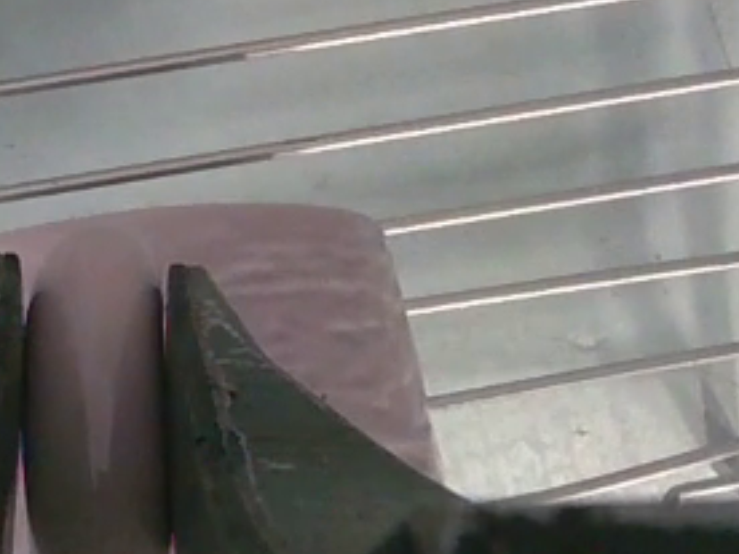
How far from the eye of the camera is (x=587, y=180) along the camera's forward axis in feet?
1.09

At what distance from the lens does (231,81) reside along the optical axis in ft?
0.96

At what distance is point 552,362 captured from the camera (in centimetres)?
35.5

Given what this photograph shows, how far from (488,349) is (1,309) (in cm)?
24.3

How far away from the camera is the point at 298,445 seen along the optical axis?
0.09 meters

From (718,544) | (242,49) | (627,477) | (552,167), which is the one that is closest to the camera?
(718,544)

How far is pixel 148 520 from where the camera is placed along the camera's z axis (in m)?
0.12

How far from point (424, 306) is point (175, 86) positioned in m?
0.10

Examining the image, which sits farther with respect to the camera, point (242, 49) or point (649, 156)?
point (649, 156)

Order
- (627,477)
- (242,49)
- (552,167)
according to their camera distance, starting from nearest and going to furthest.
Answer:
(242,49) → (552,167) → (627,477)

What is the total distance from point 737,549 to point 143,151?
26.7 centimetres

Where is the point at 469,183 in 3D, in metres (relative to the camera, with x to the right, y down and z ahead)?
(0.026, -0.026, 0.323)

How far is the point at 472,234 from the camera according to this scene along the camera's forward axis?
330 millimetres

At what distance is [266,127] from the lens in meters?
0.30

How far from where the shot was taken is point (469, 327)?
13.47 inches

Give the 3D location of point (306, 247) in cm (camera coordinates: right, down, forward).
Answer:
(-1.2, -0.6, 21.5)

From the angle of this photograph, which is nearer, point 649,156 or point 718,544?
point 718,544

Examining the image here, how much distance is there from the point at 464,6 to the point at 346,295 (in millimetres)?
118

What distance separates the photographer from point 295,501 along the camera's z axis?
76 mm

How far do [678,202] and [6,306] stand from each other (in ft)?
0.85

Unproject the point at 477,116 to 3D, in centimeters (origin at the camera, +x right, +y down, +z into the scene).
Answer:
(2.7, -4.3, 31.4)

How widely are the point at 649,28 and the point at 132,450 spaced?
23.6cm
